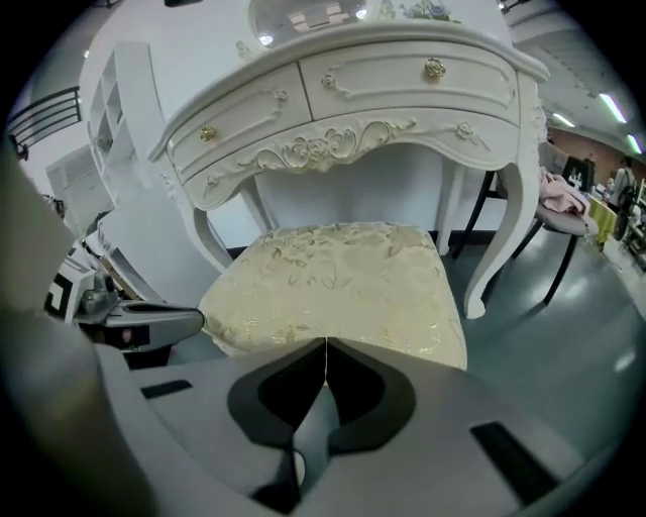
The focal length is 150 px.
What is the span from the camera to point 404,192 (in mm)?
624

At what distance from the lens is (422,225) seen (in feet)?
2.364

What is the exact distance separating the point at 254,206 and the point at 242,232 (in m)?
0.361

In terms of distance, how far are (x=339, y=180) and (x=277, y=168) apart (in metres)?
0.453

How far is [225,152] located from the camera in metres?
0.237

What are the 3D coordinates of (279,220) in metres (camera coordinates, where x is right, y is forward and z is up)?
(-0.264, 0.840, 0.229)

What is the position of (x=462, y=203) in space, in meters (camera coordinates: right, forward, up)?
(0.686, 0.581, 0.284)

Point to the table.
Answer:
(383, 91)

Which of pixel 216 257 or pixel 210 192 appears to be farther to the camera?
pixel 216 257

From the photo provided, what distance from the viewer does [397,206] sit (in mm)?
679

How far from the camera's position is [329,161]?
0.240 meters

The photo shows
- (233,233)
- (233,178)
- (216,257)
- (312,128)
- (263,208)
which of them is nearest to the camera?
(312,128)

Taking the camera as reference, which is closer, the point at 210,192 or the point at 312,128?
the point at 312,128

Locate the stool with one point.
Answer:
(339, 283)

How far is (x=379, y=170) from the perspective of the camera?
58.0 centimetres

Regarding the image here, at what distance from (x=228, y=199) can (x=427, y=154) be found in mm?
744

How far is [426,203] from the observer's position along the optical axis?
63.6 cm

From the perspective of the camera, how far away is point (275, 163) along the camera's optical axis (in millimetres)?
252

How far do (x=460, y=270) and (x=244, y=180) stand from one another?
0.991m
